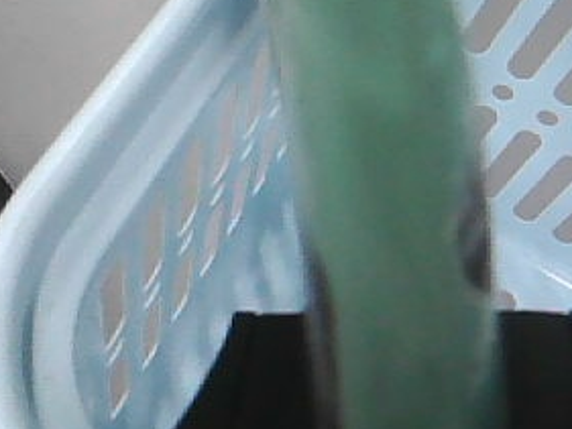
Q1. Is the gap between the camera and the pouch at 369,68 smaller than 1 inch? Answer yes or no.
A1. no

Q2. Is the gap between the camera and the basket at 19,332 smaller than 11 inches? Answer yes or no.
A2. yes

Q3. Is the gap between the camera and pixel 302,249 smaller than 21 inches? Answer yes or no.
A3. yes

Q4. Is the gap between the camera and pixel 395,320 smaller than 6 inches? Answer yes or no.
A4. yes

Q5. Is the gap between the camera and pixel 332,57 smaller than 1 inch? Answer yes or no.
A5. no

Q6. Is the gap between the camera and pixel 389,399 smaller than 6 inches? Answer yes or no.
A6. yes

Q7. Where along the depth axis is pixel 9,391, counting from the camera? Round it. Reply in plain English.
A7. The distance between the camera and pixel 9,391 comes out to 8 inches.

Q8. Relative to the camera, is pixel 45,314 farther off than pixel 477,249? Answer yes or no.
A8. yes

